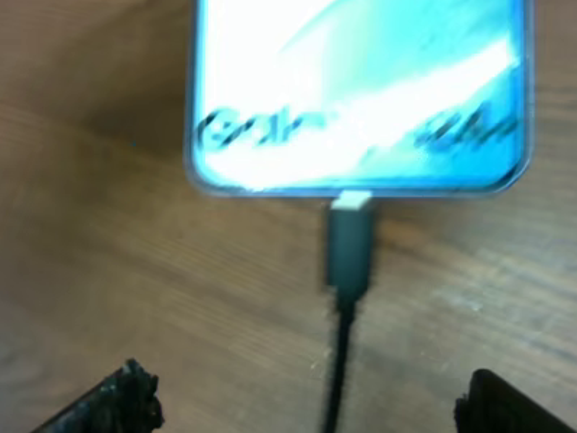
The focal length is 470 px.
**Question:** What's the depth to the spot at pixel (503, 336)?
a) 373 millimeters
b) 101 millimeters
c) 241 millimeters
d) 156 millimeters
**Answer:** c)

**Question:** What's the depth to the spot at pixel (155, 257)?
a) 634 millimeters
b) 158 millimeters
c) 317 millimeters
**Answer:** c)

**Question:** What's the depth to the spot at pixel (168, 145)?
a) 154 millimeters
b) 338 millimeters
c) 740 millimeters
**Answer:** b)

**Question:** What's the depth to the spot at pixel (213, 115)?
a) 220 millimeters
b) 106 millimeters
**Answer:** b)

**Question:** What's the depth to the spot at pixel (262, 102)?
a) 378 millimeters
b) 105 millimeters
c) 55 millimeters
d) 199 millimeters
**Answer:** b)

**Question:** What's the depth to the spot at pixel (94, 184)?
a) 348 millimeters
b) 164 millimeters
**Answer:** a)

